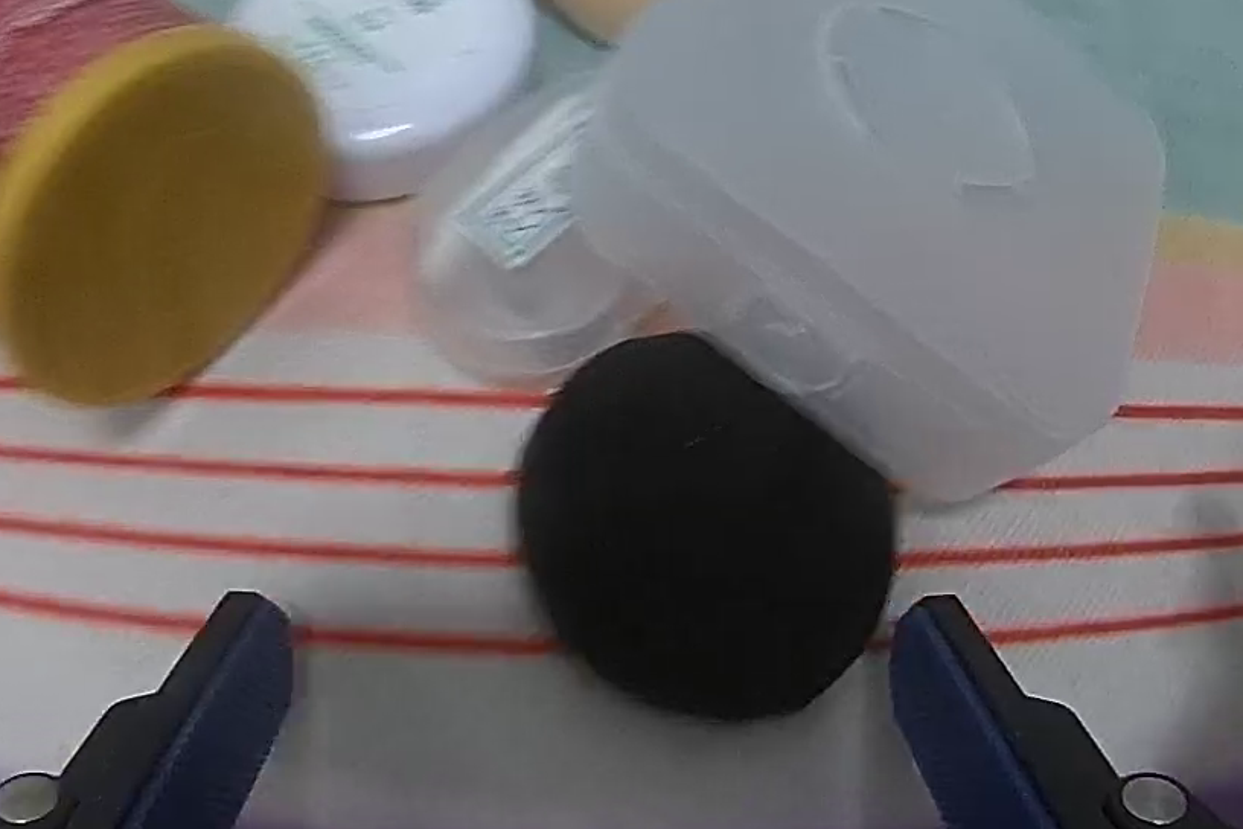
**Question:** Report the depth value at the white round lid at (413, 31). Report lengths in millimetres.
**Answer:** around 151 mm

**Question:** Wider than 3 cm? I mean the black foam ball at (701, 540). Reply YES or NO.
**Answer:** YES

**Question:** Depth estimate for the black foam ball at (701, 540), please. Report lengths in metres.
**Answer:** around 0.117 m

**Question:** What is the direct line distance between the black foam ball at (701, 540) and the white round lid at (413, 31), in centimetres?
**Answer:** around 9.7 cm

